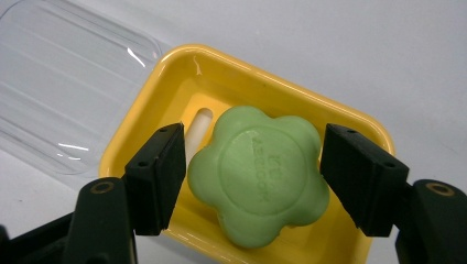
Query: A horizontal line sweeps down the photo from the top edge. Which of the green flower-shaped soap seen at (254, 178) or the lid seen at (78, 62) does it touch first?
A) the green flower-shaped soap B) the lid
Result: B
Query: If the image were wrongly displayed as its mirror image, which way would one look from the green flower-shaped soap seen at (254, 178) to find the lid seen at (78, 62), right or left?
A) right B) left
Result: A
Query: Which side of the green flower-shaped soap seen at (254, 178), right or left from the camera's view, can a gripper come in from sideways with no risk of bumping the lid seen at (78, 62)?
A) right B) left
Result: A
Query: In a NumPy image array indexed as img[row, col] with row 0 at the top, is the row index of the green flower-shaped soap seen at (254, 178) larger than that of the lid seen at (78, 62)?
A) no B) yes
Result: B
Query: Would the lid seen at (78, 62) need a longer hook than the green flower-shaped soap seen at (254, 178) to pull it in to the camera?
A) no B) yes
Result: B
